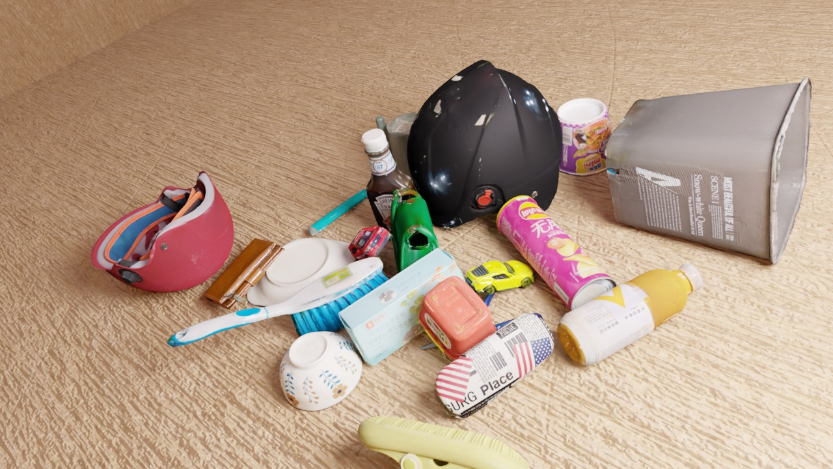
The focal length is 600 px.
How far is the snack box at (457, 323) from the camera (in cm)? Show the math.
Edge pixels: (434, 286), (475, 345)
Physical size ≈ 9.1 cm
Size in the image = √((475 − 434)² + (345 − 286)²) = 72 px
Distance = focal length × physical size / size in the image = 600 × 9.1 / 72 = 75.8 cm
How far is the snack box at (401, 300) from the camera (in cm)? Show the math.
Edge pixels: (352, 342), (461, 270)
Physical size ≈ 18.0 cm
Size in the image = √((461 − 352)² + (342 − 270)²) = 131 px
Distance = focal length × physical size / size in the image = 600 × 18.0 / 131 = 82.4 cm
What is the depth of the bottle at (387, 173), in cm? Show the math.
Edge pixels: (361, 138), (390, 221)
Physical size ≈ 14.0 cm
Size in the image = √((390 − 361)² + (221 − 138)²) = 88 px
Distance = focal length × physical size / size in the image = 600 × 14.0 / 88 = 95.5 cm
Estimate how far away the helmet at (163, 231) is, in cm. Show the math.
Edge pixels: (94, 266), (213, 184)
Physical size ≈ 24.9 cm
Size in the image = √((213 − 94)² + (266 − 184)²) = 145 px
Distance = focal length × physical size / size in the image = 600 × 24.9 / 145 = 103.0 cm
